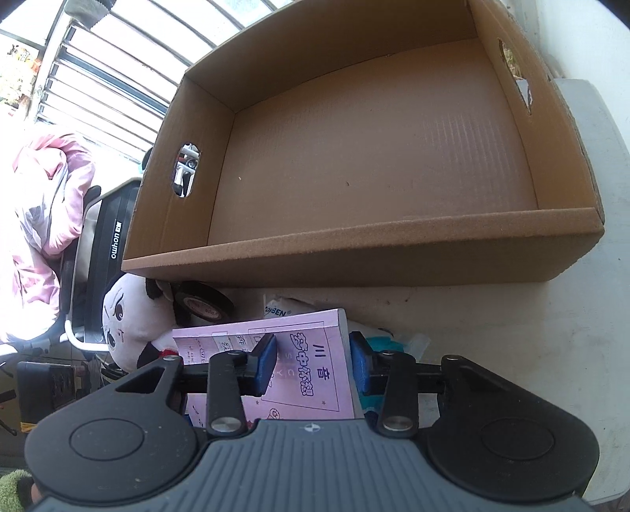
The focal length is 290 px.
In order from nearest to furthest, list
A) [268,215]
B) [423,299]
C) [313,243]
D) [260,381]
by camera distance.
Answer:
[260,381], [313,243], [423,299], [268,215]

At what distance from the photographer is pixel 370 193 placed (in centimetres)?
23.9

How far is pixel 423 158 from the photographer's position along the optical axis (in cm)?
21.9

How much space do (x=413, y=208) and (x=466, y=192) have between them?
0.044 metres

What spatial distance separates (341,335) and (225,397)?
0.065 meters

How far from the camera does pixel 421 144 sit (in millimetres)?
221

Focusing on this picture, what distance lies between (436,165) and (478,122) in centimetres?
5.8

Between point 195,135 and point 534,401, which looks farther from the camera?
point 195,135

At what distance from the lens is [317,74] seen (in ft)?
1.013

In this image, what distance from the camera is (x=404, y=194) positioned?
0.729ft

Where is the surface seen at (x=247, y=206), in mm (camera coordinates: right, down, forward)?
(-74, -74, 319)

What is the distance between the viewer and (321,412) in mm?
128

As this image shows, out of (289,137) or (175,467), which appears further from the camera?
(289,137)

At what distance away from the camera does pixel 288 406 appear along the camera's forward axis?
13.7cm

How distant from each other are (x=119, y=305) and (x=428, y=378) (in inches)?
11.66

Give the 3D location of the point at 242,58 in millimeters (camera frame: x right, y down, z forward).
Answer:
(-88, -264, 290)

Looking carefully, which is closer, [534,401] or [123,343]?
[534,401]

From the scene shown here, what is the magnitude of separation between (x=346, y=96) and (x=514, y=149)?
0.181 meters

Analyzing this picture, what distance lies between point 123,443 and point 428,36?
370mm

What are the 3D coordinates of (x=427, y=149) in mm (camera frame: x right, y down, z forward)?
(94, -101, 218)

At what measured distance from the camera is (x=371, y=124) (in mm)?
252

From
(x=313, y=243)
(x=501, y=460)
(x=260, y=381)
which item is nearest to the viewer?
(x=501, y=460)

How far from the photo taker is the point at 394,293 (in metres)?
0.207
